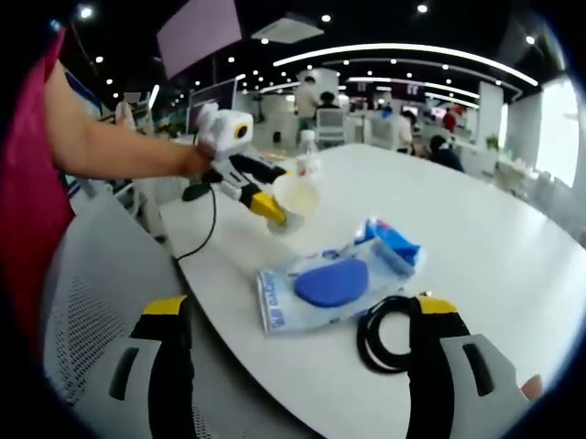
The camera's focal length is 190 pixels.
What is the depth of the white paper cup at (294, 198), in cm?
28.5
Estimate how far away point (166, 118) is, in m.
3.44
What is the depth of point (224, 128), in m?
0.23
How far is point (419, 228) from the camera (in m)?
0.38
